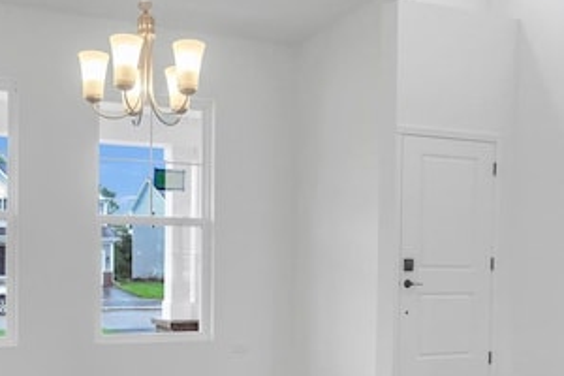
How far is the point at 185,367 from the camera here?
4566 millimetres

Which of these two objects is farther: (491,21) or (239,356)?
(491,21)

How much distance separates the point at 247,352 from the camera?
484 centimetres

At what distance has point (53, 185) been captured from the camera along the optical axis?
13.6 ft

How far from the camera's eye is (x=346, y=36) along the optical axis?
15.3 ft

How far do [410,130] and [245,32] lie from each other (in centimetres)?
158

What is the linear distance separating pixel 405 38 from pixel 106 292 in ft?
10.4

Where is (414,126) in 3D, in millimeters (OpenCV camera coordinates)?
(1034, -479, 5429)

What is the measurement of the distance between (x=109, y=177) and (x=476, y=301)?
326cm

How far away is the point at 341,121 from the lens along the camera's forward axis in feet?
15.3

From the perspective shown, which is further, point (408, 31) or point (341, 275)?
point (408, 31)

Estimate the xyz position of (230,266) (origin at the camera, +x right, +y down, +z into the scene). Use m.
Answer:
(-0.41, 0.61, 4.82)

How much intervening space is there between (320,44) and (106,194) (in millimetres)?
1980

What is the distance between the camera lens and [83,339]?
4177 millimetres

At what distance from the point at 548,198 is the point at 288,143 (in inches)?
85.0

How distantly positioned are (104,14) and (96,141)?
89 centimetres

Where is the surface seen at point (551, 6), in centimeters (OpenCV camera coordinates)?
(211, -144, 568)

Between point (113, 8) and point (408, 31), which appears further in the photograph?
point (408, 31)

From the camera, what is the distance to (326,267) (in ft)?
15.5

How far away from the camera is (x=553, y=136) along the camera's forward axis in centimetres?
557

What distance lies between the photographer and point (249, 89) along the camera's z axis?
5014 mm
